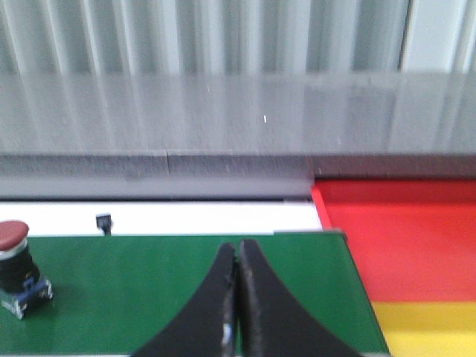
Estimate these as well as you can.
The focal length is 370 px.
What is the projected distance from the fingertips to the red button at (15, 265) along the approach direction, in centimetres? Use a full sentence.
In the gripper's forward direction, the gap from the tips to the red button at (15, 265) measures 14.5 cm.

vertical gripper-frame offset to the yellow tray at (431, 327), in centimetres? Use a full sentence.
The TCP, moving up or down in the tool frame to center on the yellow tray at (431, 327), needs to go 19.6 cm down.

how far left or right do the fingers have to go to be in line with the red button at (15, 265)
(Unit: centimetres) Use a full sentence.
The side offset from the fingertips to the red button at (15, 265) works out to 17.6 cm left.

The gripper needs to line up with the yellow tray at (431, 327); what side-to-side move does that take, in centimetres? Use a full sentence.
The TCP must translate sideways to align with the yellow tray at (431, 327), by 18.5 cm right.

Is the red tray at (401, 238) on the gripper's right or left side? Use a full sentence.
Relative to my fingers, the red tray at (401, 238) is on my right.

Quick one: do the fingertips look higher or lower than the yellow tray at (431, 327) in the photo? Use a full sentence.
The fingertips are higher in the photo.

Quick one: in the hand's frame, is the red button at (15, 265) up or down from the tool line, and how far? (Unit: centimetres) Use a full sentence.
The TCP, moving up or down in the end effector's frame to center on the red button at (15, 265), needs to go 10.1 cm down.

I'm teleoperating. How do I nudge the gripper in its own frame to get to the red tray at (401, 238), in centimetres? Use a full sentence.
In the gripper's own frame, the offset from the fingertips to the red tray at (401, 238) is 21.6 cm right, 18.7 cm down and 33.2 cm forward.

